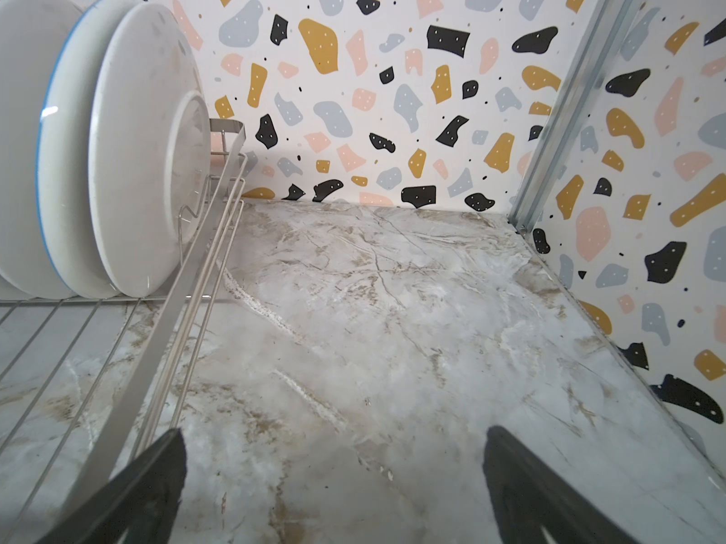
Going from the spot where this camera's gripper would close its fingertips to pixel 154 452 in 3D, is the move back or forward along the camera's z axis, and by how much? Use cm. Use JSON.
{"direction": "back", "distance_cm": 1.9}

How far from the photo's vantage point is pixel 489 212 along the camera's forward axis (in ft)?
1.763

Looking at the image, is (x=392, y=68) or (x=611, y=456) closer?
(x=611, y=456)

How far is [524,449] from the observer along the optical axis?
0.281 ft

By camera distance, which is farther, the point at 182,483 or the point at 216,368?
the point at 216,368

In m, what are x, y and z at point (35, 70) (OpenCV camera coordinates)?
(-0.181, -0.103, 0.151)

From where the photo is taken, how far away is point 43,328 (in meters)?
0.232

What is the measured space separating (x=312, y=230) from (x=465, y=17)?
1.009 feet

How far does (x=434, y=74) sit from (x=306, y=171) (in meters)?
0.218

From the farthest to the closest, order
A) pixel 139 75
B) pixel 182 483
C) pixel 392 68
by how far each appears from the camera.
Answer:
pixel 392 68 > pixel 139 75 > pixel 182 483

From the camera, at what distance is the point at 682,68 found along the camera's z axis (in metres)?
0.324

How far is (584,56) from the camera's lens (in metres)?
0.404

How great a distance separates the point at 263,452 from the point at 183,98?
0.230 meters

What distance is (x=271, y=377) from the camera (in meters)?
0.229

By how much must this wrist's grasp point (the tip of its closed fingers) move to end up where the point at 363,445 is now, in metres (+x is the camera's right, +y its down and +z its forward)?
(0.008, 0.057, 0.107)

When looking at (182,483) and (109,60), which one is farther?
(109,60)

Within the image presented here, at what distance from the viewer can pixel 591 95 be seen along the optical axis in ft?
1.368

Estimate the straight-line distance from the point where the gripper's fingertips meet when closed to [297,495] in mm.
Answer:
112

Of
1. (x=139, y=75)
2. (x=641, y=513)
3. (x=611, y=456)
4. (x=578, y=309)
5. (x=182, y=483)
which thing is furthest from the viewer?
(x=578, y=309)

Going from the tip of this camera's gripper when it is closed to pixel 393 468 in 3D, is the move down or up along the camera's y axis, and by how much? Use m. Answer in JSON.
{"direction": "down", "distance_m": 0.066}

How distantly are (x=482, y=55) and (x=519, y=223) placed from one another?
24.3 centimetres

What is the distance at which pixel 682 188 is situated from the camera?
320mm

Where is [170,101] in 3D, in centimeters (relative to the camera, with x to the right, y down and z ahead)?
(-12.7, -10.4, 18.8)

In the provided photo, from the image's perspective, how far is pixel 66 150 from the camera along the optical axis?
137 millimetres

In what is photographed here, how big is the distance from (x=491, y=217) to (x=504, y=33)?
0.723ft

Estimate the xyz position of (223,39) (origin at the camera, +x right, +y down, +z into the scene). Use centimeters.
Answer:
(-18.0, -27.9, 37.5)

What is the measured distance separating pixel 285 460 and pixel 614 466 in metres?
0.218
